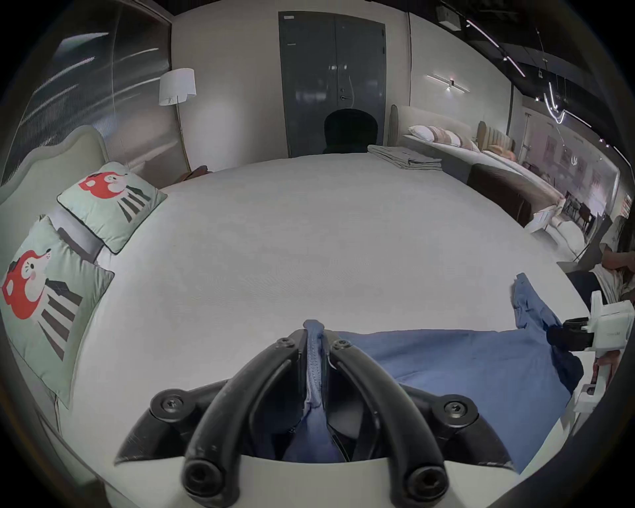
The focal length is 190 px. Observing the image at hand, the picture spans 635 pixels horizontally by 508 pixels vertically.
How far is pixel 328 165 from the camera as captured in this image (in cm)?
78.6

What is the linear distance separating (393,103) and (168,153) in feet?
9.955

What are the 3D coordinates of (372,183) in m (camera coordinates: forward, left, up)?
(0.614, -0.192, 0.245)

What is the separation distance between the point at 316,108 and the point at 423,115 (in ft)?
5.221

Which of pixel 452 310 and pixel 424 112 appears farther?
pixel 424 112

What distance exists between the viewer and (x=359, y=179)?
644 millimetres

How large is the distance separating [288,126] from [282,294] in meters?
2.480

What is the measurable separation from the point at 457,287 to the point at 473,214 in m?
0.374

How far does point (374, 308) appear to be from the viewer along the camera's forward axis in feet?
0.869

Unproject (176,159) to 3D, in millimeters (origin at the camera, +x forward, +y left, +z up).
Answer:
(1570, 1612, 1069)

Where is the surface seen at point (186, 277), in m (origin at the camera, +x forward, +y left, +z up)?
(0.319, 0.267, -0.048)

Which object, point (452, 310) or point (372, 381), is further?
point (452, 310)

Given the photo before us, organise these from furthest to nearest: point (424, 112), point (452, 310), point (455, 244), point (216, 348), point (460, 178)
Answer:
point (424, 112) > point (460, 178) > point (455, 244) > point (452, 310) > point (216, 348)

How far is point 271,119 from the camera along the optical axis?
1926 millimetres

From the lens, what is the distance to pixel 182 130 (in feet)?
5.295

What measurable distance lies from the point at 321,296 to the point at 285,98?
2531mm

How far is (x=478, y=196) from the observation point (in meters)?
0.590

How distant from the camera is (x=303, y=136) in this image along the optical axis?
219.6 cm

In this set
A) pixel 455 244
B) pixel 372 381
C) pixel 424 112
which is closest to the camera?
pixel 372 381

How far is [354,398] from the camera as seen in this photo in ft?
0.209

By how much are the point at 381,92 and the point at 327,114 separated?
90.4 cm

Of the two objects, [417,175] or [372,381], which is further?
[417,175]

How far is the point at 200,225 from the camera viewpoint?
1.523ft
